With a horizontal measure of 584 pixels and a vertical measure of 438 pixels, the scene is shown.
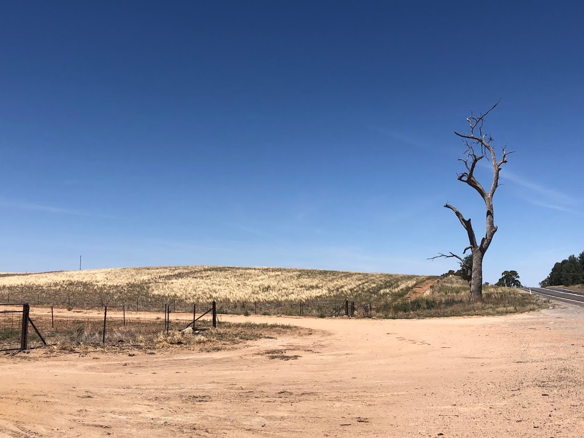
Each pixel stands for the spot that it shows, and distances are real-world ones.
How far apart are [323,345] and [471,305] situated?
17.8 meters

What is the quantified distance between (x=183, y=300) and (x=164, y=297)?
15.3ft

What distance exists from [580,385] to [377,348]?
7951 mm

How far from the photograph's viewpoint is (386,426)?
7.37 m

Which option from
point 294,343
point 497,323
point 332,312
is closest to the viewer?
point 294,343

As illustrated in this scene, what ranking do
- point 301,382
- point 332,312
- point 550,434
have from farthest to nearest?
point 332,312 → point 301,382 → point 550,434

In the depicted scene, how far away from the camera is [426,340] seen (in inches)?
730

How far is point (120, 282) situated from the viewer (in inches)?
2822

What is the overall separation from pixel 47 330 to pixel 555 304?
3369cm

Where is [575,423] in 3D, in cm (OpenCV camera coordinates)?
(443, 319, 703)

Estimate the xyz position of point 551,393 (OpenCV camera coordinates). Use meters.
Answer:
(5.10, 3.44, 8.86)

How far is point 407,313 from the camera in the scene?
3184 centimetres

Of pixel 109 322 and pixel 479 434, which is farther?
pixel 109 322

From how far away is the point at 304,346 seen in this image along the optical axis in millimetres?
17719

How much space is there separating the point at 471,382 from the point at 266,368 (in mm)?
5524

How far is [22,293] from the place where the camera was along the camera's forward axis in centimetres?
5522

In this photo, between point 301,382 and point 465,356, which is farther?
point 465,356

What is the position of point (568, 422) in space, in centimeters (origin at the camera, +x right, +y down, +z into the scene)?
(436, 320, 709)

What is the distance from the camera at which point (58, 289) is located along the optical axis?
61.6 meters

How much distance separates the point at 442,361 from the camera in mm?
13445

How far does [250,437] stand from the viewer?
6.92m

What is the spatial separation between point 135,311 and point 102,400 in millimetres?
30899

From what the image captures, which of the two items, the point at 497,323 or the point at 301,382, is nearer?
the point at 301,382
